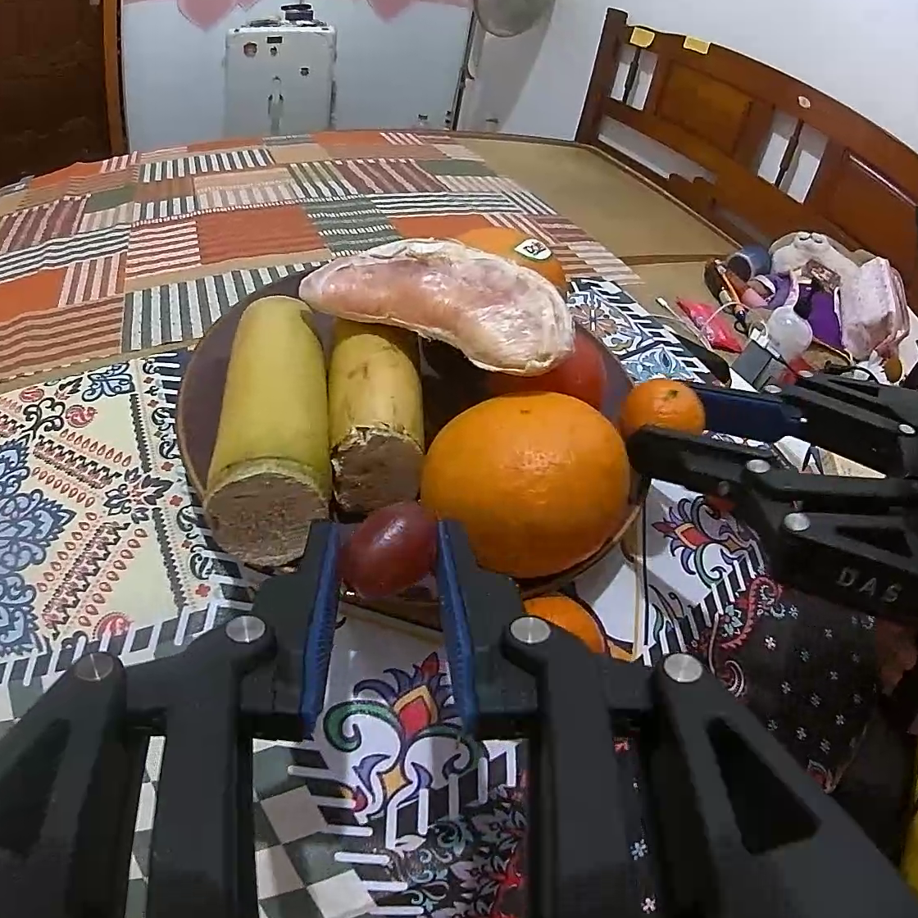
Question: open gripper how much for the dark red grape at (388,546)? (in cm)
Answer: 2.6 cm

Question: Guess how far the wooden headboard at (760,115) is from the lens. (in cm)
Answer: 87.6 cm

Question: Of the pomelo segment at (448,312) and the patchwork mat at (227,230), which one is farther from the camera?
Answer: The patchwork mat

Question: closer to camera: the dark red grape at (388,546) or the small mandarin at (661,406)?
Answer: The dark red grape

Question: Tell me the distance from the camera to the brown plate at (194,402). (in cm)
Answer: 18.5 cm

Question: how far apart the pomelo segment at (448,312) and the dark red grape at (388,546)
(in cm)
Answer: 8.8 cm

